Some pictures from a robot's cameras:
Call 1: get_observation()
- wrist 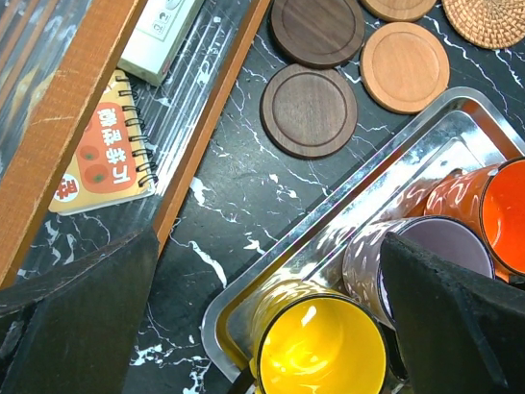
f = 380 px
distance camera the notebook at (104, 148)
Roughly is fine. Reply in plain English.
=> Depth: 304 millimetres.
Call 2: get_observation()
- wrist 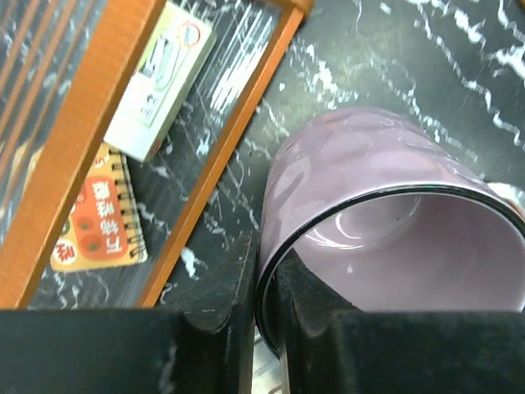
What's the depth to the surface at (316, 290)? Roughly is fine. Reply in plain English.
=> It's 87 millimetres away.
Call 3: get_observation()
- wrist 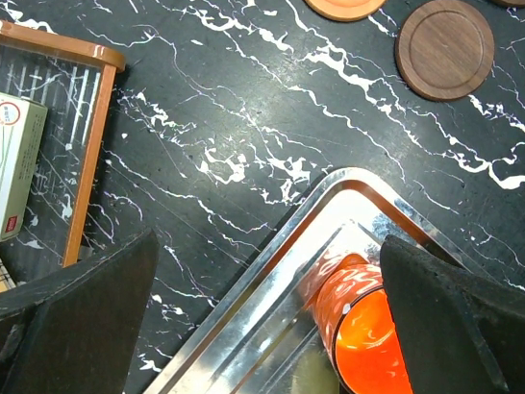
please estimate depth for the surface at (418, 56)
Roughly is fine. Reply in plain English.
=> The camera is 326 millimetres from the surface at (418, 56).
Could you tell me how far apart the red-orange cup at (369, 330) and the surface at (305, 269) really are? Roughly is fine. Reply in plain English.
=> About 76 millimetres apart.
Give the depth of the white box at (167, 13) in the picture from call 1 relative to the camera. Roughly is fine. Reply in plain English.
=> The white box at (167, 13) in the picture from call 1 sits about 294 millimetres away.
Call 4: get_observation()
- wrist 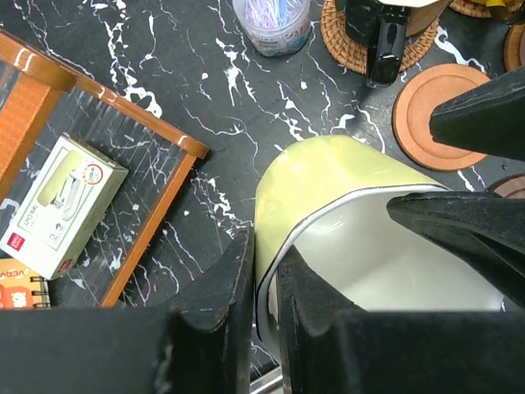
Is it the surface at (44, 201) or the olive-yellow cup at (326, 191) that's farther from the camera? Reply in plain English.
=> The surface at (44, 201) sits farther back.
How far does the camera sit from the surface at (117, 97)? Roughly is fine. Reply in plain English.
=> Looks like 308 millimetres.
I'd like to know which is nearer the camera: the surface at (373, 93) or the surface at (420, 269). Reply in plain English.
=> The surface at (420, 269), by the look of it.
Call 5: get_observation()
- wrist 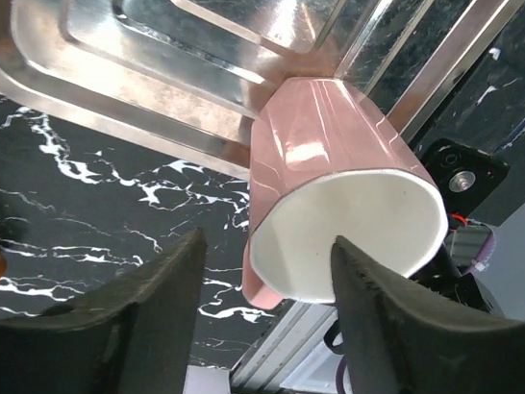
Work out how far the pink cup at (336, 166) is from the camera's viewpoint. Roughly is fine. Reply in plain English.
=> The camera is 137 millimetres from the pink cup at (336, 166).
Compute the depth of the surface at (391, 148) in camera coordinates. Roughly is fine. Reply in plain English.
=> It's 151 millimetres away.
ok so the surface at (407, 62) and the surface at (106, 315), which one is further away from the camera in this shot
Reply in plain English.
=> The surface at (407, 62).
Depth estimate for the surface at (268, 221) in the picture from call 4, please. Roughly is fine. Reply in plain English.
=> The depth is 130 millimetres.
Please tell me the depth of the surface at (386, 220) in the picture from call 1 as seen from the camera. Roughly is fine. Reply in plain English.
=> Somewhere near 345 millimetres.
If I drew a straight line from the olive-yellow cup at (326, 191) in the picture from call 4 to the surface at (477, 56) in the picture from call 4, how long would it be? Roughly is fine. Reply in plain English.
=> They're about 282 millimetres apart.
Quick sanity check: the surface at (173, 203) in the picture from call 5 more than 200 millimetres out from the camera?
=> Yes.
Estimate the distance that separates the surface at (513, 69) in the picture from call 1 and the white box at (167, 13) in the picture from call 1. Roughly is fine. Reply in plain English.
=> Estimated: 340 millimetres.
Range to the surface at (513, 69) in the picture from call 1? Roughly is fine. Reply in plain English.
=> Close to 374 millimetres.
